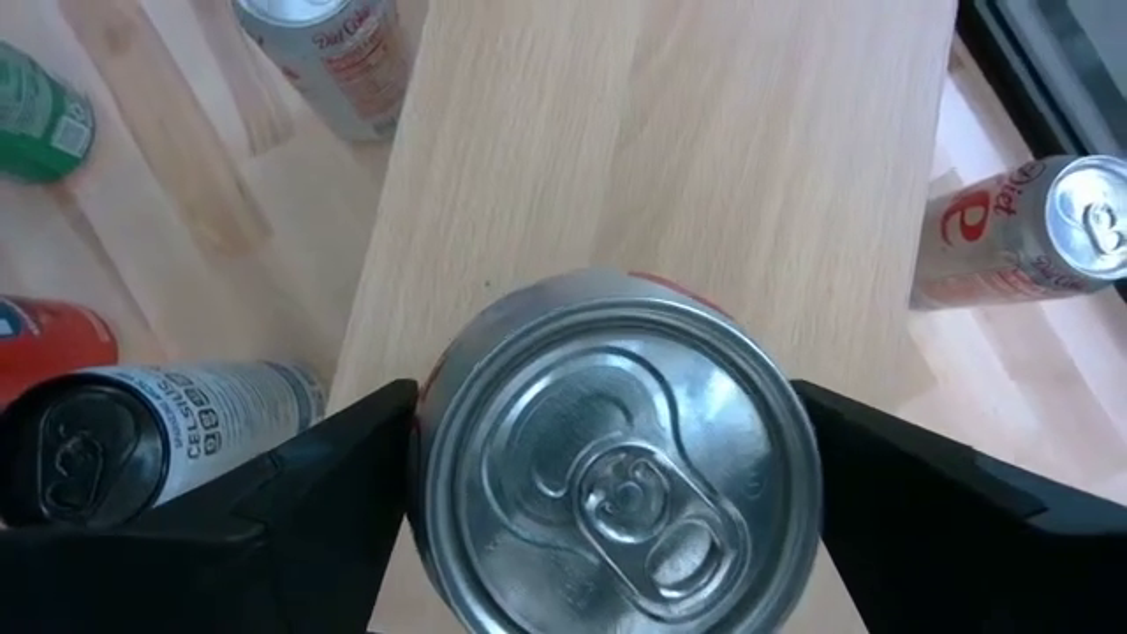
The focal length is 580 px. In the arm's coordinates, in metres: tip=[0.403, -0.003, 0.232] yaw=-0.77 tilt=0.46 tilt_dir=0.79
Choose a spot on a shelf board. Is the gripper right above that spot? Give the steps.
Shelf board: pixel (670, 159)
Going straight down, the gripper lands at: (616, 408)
Error right in the image ≈ 0.029 m
Error up in the image ≈ 0.084 m
Image right, in the arm's axes = (cos(yaw), sin(yaw)) = (cos(-0.77), sin(-0.77)) = (0.718, -0.696)
Image up, in the arm's axes = (-sin(yaw), cos(yaw)) = (0.696, 0.718)
Move = error right × image right + error up × image up = 0.029 × (0.718, -0.696) + 0.084 × (0.696, 0.718) = (0.079, 0.040) m
Goal = tip + move = (0.403, -0.003) + (0.079, 0.040) = (0.482, 0.037) m
Distance to move = √(0.079² + 0.040²) = 0.089 m
Lined up (within 0.02 m)? 0.089 ≥ 0.02, so no
